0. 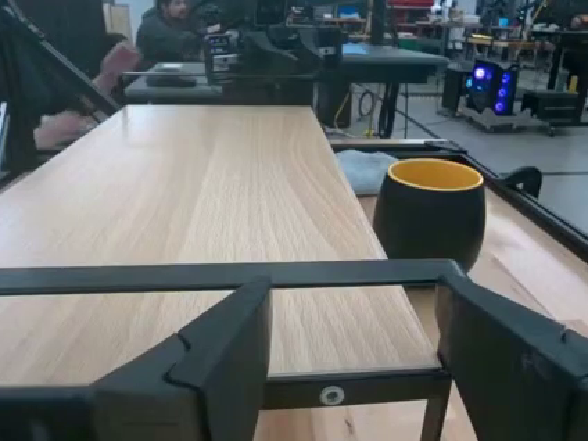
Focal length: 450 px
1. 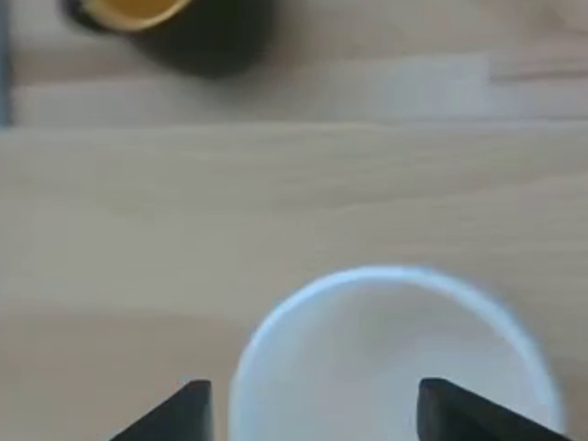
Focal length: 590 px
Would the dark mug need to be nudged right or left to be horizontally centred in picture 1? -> right
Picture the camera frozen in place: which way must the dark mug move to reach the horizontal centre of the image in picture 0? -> left
